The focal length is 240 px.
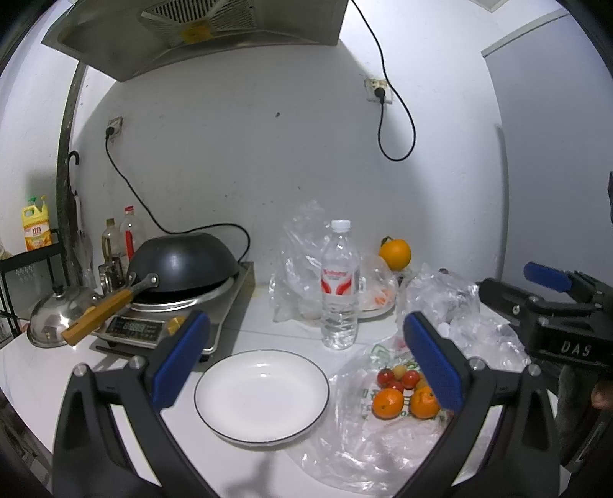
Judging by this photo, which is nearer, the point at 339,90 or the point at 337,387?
the point at 337,387

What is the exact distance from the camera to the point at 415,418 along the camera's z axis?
0.710 ft

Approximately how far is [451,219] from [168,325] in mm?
866

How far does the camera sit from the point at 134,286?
0.37 meters

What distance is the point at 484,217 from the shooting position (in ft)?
2.35

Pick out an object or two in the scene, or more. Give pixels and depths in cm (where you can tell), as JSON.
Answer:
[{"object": "rough white wall", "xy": [238, 161], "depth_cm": 67.0}, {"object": "white desk", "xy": [34, 367]}, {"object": "steel range hood", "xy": [200, 30]}]

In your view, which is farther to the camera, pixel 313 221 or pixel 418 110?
pixel 418 110

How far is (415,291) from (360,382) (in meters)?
0.18

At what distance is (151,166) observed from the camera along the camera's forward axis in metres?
0.66

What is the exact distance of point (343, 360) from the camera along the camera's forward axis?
14.32 inches

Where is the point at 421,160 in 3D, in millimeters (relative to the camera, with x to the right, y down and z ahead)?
(388, -291, 678)

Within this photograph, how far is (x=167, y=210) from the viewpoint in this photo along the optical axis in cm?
69.0

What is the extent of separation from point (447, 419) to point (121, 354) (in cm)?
56.1

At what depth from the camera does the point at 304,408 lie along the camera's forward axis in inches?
9.80

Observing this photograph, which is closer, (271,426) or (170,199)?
(271,426)

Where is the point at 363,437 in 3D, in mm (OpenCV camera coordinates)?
(69, 222, 202)

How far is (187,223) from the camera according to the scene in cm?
70.1

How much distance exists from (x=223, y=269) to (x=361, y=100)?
65.6cm
